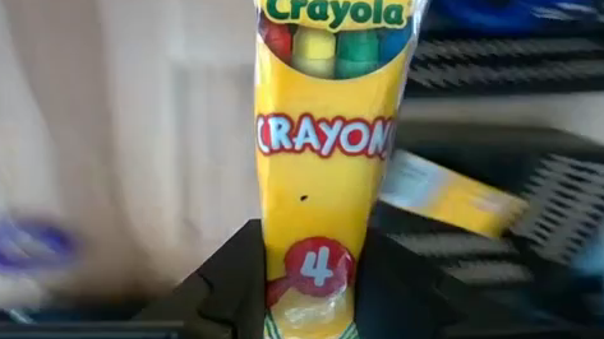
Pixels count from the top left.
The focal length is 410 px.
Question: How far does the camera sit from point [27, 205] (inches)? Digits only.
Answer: 9.1

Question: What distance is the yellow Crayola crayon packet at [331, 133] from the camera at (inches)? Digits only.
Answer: 3.0

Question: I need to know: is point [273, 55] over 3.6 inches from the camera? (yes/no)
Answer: No.

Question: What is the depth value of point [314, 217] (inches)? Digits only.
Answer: 3.3

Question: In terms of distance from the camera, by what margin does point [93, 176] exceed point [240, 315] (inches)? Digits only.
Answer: 6.6

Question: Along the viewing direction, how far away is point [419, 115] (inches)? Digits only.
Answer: 10.0

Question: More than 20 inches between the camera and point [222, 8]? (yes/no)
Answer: No.

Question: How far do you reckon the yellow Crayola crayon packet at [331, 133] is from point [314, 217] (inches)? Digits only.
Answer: 0.7

